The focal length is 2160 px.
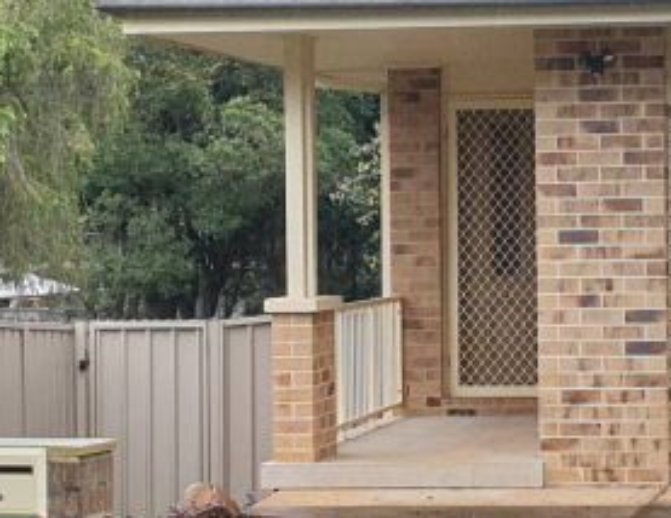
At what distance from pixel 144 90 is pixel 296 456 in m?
24.5

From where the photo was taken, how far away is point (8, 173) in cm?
2716

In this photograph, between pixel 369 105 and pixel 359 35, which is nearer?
pixel 359 35

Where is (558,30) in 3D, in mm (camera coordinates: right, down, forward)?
(1361, -1400, 13158)

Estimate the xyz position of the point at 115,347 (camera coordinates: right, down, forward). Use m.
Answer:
(-1.67, 0.67, 16.52)

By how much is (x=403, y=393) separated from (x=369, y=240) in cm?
2162

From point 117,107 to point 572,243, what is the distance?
717 inches

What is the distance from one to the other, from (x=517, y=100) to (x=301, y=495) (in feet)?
14.9

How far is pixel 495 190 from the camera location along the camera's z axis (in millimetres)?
16801

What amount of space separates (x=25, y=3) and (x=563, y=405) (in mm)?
19098

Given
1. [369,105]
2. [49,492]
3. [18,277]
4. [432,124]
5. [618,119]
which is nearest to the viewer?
[49,492]

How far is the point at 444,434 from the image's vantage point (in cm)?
1534

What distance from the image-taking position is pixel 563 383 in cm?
1314

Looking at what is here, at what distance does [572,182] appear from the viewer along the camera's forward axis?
13117mm

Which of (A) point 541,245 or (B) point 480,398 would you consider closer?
(A) point 541,245

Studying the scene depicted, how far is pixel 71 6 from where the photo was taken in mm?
30494

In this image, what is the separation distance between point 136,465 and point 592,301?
4701 millimetres

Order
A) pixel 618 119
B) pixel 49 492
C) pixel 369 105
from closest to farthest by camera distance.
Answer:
1. pixel 49 492
2. pixel 618 119
3. pixel 369 105

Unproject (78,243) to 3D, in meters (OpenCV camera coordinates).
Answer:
(-3.68, -0.23, 31.34)

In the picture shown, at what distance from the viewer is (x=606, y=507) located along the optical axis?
12.5m

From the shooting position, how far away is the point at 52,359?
16176 mm

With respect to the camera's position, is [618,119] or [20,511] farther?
[618,119]

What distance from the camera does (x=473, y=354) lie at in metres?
16.9
